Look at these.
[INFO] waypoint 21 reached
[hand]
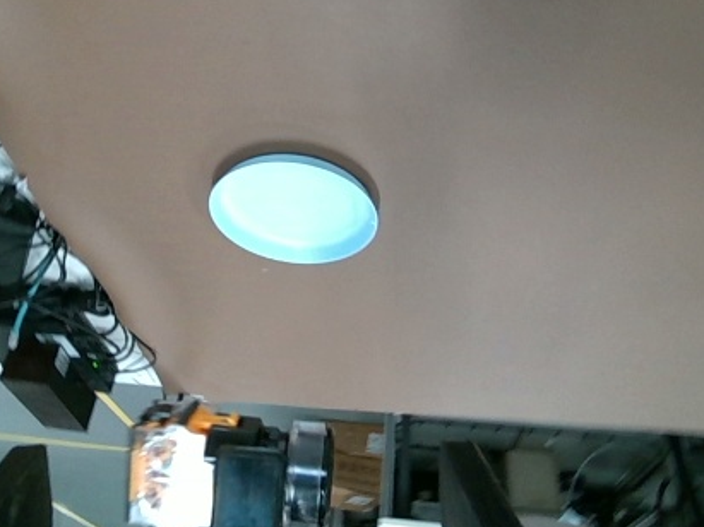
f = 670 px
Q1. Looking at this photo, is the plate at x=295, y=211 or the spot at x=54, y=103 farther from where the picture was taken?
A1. the plate at x=295, y=211

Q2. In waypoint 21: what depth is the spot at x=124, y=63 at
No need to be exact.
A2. about 57 centimeters

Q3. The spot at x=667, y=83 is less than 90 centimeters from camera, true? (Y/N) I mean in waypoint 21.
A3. Y

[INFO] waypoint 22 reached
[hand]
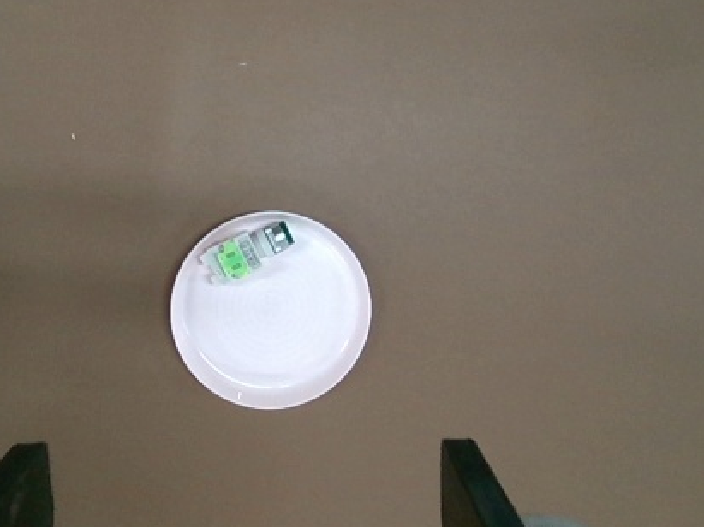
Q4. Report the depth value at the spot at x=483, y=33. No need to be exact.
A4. about 62 centimeters

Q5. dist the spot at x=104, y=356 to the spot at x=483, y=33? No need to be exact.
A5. about 47 centimeters

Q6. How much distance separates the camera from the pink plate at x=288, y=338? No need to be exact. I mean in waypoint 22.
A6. about 63 centimeters

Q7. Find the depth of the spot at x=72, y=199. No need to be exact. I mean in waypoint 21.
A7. about 76 centimeters

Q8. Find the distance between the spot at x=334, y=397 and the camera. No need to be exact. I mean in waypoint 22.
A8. about 65 centimeters

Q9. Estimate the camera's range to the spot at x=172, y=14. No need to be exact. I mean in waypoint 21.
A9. about 52 centimeters

